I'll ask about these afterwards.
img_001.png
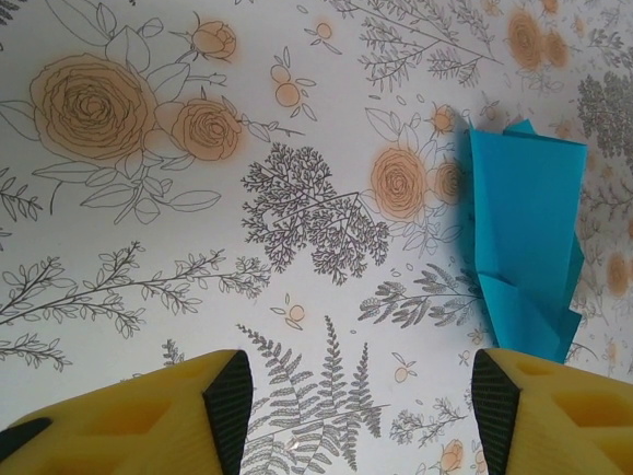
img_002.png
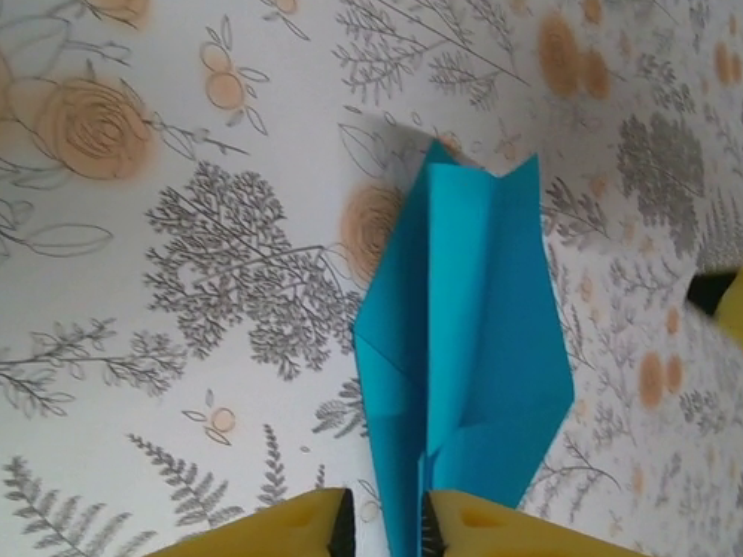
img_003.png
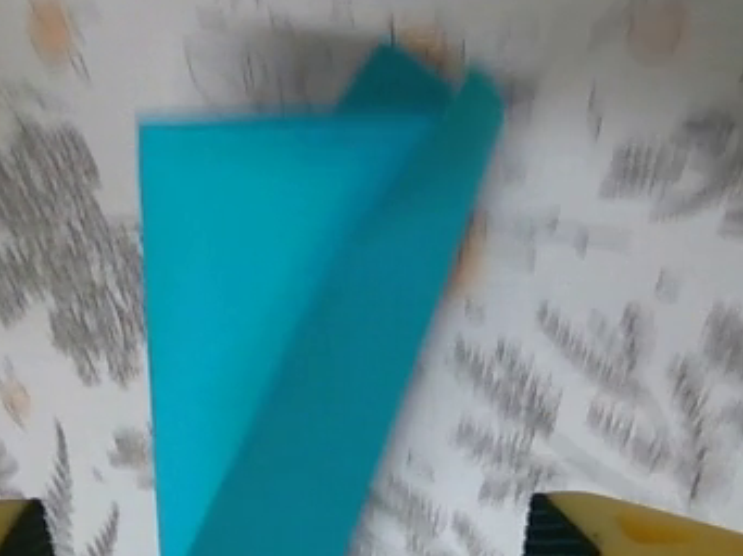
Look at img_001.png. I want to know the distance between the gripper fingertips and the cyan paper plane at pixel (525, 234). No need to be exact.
I'd put it at 19cm.
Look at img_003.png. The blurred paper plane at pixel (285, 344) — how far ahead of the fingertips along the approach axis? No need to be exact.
Looks like 8cm.
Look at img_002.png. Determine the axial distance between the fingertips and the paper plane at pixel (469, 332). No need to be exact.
Looks like 12cm.
